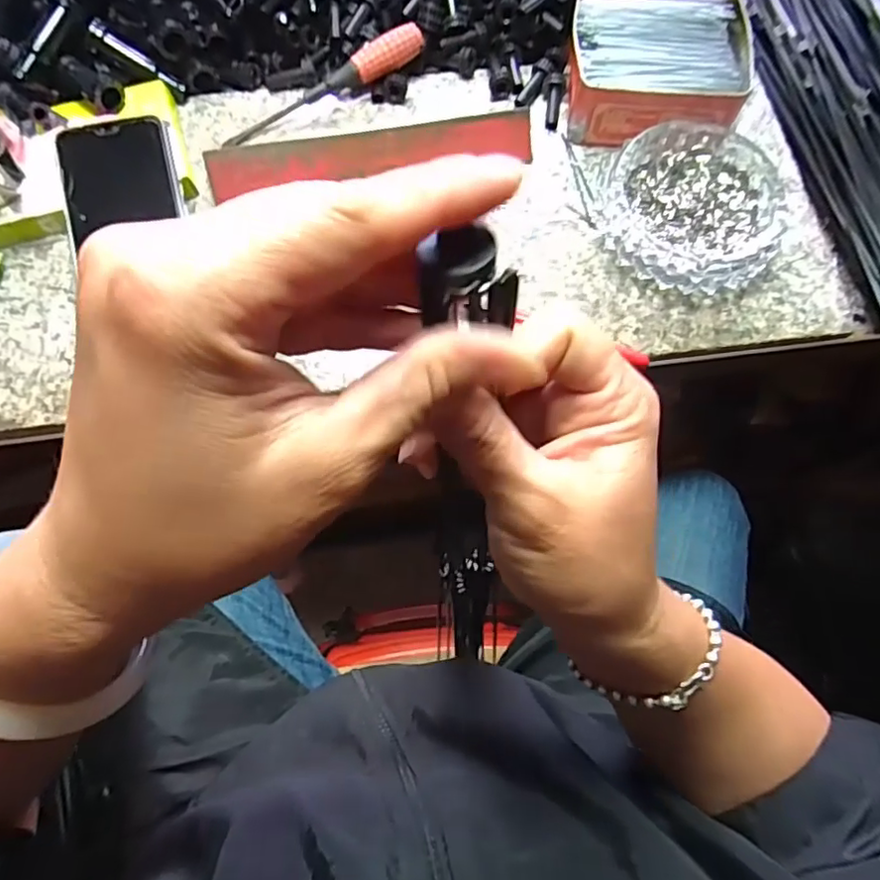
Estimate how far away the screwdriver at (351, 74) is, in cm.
43.9
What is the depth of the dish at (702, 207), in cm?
40.2
